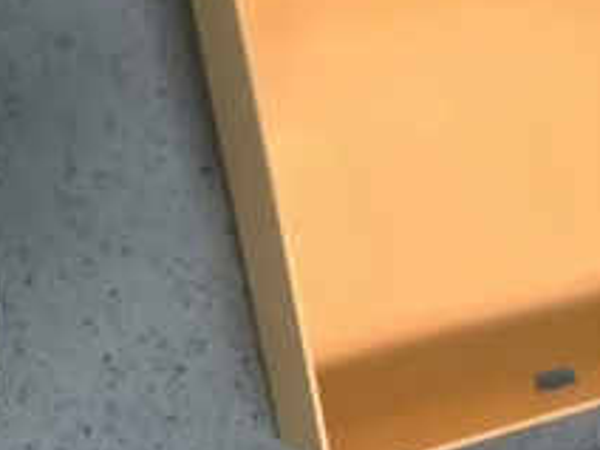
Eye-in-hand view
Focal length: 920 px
The distance between the lens and the open drawer at pixel (x=510, y=117) is 14.4 inches.
As the crow flies, the spot at pixel (x=397, y=290) to the open drawer at pixel (x=510, y=117) is 3.2 inches.
From the lens, the spot at pixel (x=544, y=445) is about 14.2 inches away.
The distance from the camera to the spot at pixel (x=595, y=21) is 14.9 inches.
distance from the spot at pixel (x=29, y=202) to the spot at pixel (x=595, y=21) is roughly 9.2 inches
The distance between the camera and the spot at pixel (x=165, y=324) comes out to 12.8 inches.
The distance between the lens and the spot at pixel (x=29, y=202) is 12.4 inches.
The spot at pixel (x=94, y=193) has a depth from the camera of 12.7 inches.
